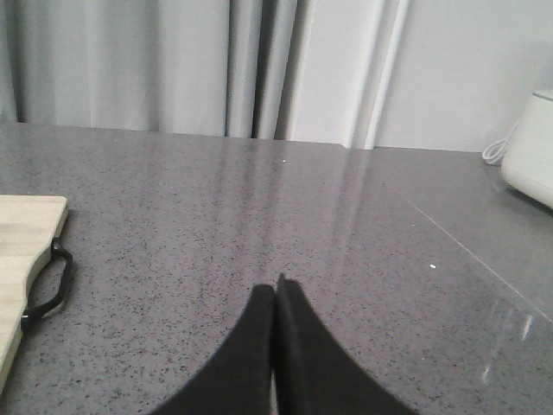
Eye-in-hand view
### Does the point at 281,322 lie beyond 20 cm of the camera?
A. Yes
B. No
B

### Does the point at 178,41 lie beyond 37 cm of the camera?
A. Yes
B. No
A

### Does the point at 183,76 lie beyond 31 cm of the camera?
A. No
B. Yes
B

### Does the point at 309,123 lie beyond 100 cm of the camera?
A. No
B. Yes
A

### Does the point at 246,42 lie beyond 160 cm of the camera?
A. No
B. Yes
A

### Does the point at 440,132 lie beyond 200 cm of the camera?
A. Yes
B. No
B

